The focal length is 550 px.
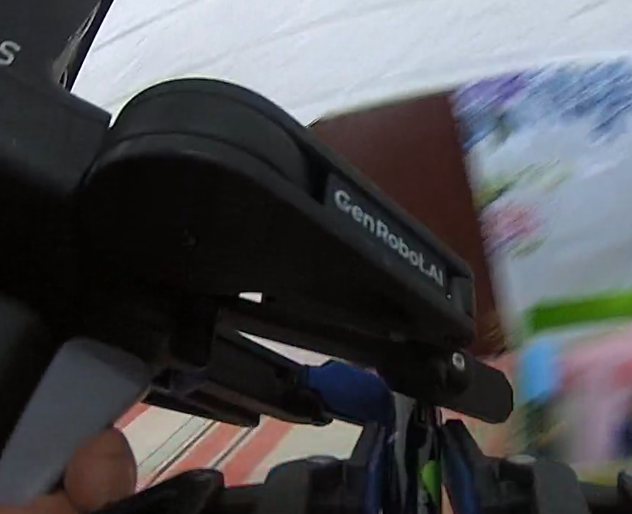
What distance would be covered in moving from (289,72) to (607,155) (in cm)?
30.5

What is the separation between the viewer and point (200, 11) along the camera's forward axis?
532 millimetres

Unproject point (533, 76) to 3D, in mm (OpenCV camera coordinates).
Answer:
(180, -160, 427)

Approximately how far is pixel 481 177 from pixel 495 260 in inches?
2.93

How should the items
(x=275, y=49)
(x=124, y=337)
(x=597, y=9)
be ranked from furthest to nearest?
(x=275, y=49) → (x=597, y=9) → (x=124, y=337)

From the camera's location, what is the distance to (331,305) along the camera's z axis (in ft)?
0.36

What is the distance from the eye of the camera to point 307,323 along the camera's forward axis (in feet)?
0.41

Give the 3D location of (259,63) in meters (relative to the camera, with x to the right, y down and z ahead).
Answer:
(-0.062, -0.192, 0.523)

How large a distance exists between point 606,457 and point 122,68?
596 millimetres

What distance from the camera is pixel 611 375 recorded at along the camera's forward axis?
23.8cm

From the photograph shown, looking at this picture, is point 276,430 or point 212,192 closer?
point 212,192

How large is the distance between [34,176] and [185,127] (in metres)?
0.03

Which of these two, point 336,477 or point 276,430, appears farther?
point 276,430

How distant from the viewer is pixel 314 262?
0.10 meters

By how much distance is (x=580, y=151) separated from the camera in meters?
0.42

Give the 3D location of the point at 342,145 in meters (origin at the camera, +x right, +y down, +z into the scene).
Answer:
(0.023, -0.103, 0.498)

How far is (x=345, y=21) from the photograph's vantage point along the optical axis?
48.8 centimetres

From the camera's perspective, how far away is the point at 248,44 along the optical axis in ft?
1.72

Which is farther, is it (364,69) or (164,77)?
(164,77)

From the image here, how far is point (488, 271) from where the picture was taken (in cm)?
46.6

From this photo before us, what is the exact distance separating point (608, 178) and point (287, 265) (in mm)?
408

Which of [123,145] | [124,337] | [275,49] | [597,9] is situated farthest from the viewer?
[275,49]
